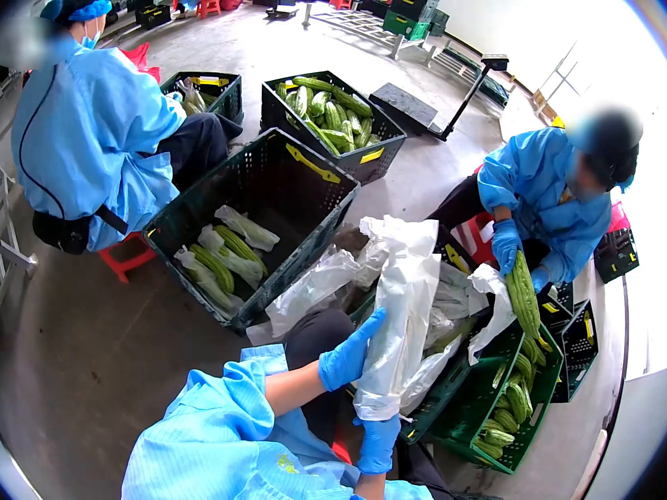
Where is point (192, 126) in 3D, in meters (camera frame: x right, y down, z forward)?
(-0.391, -0.351, 0.586)

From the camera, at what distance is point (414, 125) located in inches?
57.79

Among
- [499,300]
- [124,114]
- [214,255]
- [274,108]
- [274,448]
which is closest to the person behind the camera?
[274,448]

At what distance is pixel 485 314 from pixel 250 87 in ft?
6.378

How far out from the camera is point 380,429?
1.131 feet

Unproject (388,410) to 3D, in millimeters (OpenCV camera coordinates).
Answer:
(93, 259, 352)

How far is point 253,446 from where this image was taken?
0.667 feet

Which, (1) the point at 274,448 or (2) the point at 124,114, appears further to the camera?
(2) the point at 124,114

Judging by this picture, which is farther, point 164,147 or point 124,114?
point 164,147

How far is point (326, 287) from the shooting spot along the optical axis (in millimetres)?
862

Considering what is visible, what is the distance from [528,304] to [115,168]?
1069 millimetres

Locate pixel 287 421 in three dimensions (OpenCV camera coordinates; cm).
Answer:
(-7.4, 29.3, 36.5)

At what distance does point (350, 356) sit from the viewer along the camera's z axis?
1.271 feet

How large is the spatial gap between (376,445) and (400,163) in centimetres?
132.5

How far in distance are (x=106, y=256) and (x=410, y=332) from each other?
1.044 m

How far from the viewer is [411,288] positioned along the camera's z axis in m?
0.398

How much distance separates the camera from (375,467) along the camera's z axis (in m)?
0.309

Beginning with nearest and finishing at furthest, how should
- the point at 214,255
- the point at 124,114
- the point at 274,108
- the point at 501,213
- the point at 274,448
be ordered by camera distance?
the point at 274,448, the point at 124,114, the point at 501,213, the point at 214,255, the point at 274,108

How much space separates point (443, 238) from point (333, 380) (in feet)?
2.288

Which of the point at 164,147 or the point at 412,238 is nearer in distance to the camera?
the point at 412,238

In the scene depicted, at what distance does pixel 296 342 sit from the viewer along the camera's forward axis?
46.3 cm

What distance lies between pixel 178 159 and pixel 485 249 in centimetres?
129.3

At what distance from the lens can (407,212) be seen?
3.937 ft
